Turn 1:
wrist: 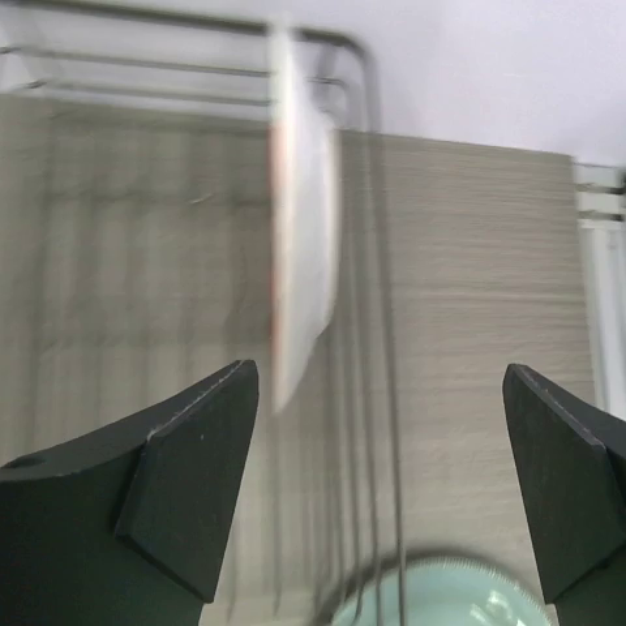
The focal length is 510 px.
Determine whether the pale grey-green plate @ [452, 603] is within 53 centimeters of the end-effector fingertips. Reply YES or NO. YES
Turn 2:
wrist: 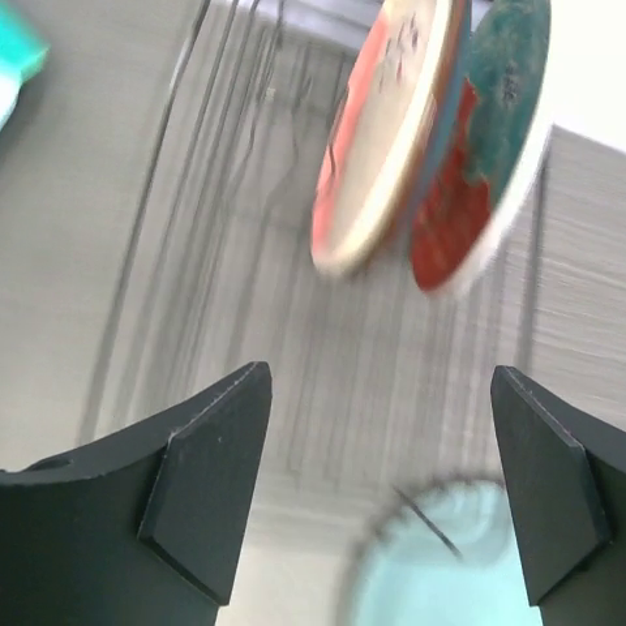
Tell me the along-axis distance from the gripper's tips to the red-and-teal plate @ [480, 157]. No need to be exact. approximately 23 centimeters
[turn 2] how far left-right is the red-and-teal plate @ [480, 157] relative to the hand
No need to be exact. right: 7 centimeters
